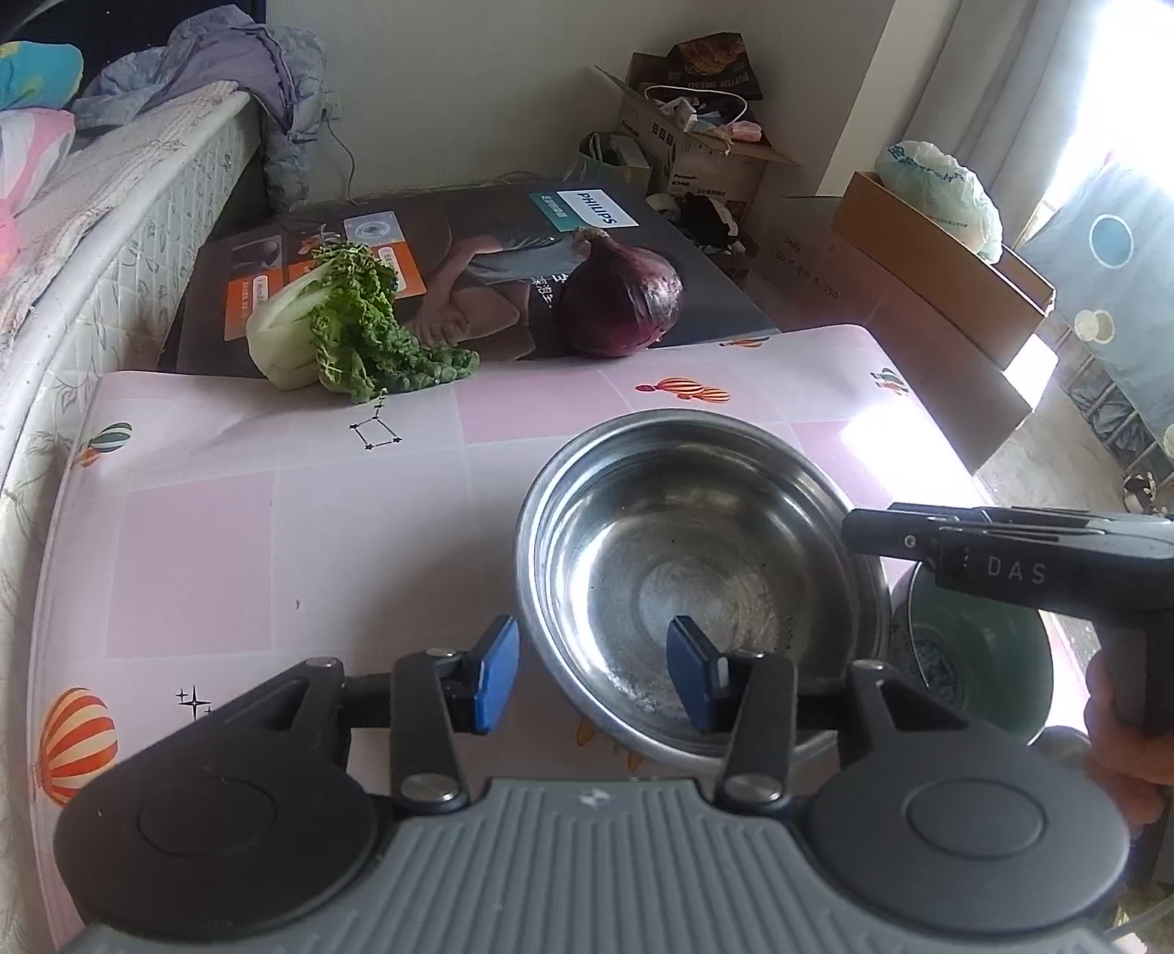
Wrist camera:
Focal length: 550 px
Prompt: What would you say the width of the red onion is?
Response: My estimate is 88 mm.

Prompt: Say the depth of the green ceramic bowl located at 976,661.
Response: Around 241 mm.

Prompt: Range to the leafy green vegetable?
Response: Depth: 310 mm.

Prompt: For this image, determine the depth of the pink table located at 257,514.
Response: Depth: 240 mm.

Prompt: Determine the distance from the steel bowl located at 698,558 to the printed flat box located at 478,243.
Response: Somewhere around 407 mm.

